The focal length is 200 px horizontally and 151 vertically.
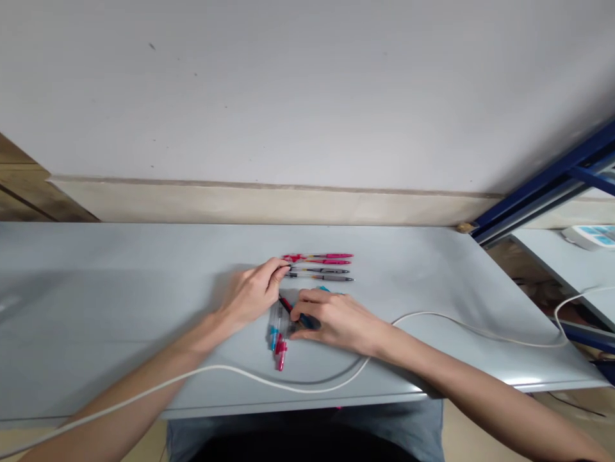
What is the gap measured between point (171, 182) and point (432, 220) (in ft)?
1.940

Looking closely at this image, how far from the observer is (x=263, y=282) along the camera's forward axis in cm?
27.5

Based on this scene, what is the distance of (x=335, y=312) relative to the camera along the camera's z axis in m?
0.257

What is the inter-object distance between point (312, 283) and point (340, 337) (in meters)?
0.135

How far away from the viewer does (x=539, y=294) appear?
3.302ft

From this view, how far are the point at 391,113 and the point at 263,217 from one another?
788mm

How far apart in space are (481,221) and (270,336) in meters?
0.568

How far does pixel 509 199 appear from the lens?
0.440 metres

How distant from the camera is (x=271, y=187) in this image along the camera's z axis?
0.414 m

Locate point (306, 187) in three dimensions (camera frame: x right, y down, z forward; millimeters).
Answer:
(-3, -118, 419)

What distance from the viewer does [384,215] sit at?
478 mm

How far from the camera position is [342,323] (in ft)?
0.824

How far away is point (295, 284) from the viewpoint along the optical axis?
1.222ft

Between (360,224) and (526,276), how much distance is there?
101.2 cm

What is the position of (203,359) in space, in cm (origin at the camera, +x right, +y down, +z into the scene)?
(-13.1, 21.5, 25.7)

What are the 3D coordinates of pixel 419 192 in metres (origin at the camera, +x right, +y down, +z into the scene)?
(0.241, -0.110, 0.439)

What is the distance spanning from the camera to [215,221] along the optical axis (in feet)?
1.625
